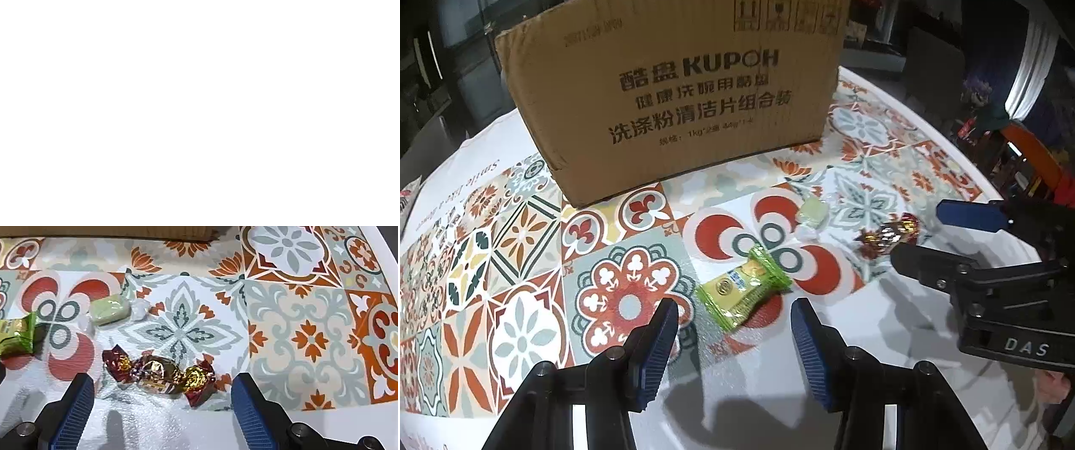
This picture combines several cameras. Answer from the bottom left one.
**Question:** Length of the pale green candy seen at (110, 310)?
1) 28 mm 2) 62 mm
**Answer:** 1) 28 mm

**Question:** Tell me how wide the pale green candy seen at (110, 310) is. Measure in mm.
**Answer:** 19 mm

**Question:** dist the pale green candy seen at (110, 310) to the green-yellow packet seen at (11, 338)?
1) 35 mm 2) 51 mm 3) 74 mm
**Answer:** 3) 74 mm

